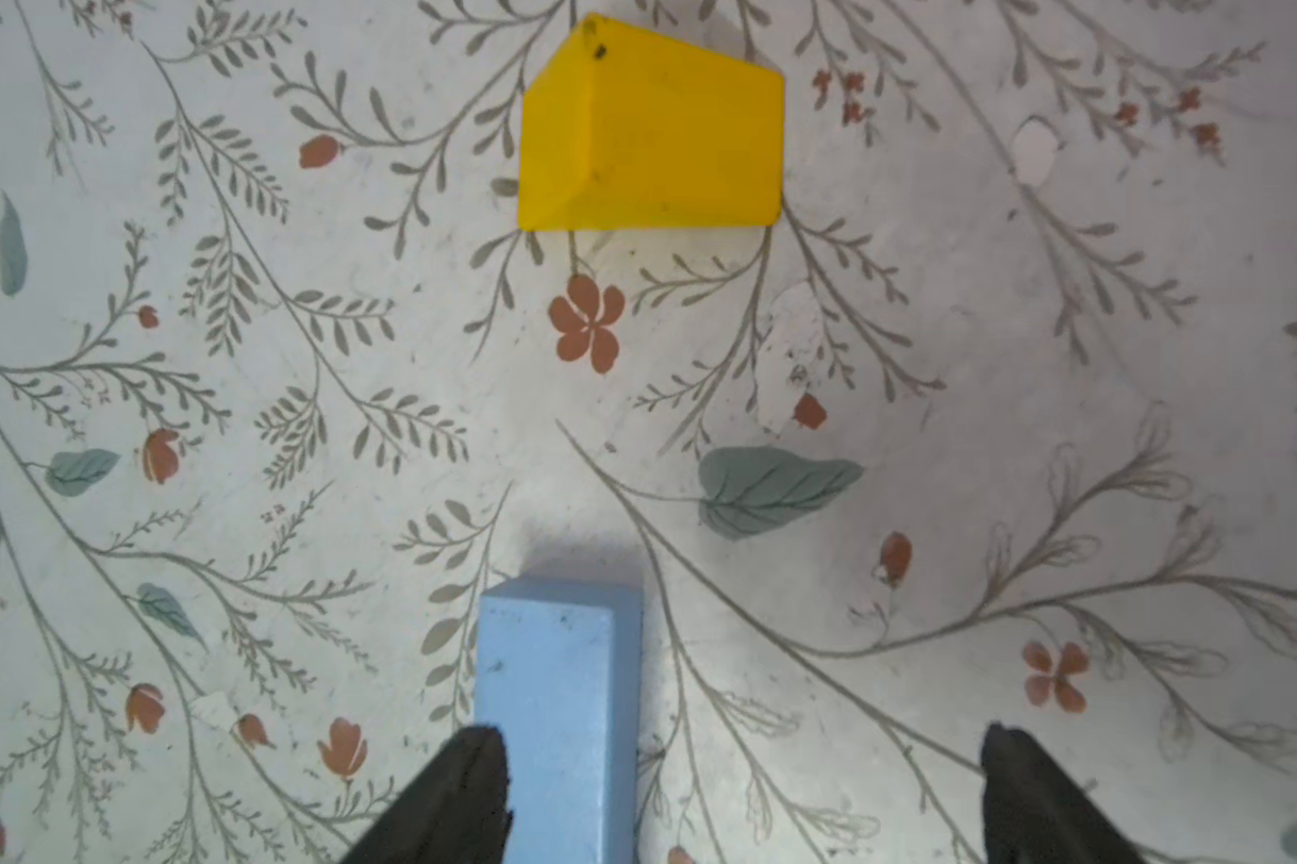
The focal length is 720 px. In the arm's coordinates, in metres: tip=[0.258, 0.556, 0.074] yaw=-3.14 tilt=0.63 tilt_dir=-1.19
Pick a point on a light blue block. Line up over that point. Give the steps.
Light blue block: pixel (555, 653)
Going straight down, the gripper lands at: (796, 672)
Error right in the image ≈ -0.043 m
Error up in the image ≈ 0.005 m
Image right, in the arm's axes = (cos(yaw), sin(yaw)) = (cos(-3.14), sin(-3.14)) = (-1.000, -0.002)
Image up, in the arm's axes = (-sin(yaw), cos(yaw)) = (0.002, -1.000)
Move = error right × image right + error up × image up = -0.043 × (-1.000, -0.002) + 0.005 × (0.002, -1.000) = (0.043, -0.005) m
Goal = tip + move = (0.258, 0.556) + (0.043, -0.005) = (0.301, 0.551) m
Distance to move = √(0.043² + (-0.005)²) = 0.043 m
Lined up before moving (within 0.02 m)? 0.043 ≥ 0.02, so no
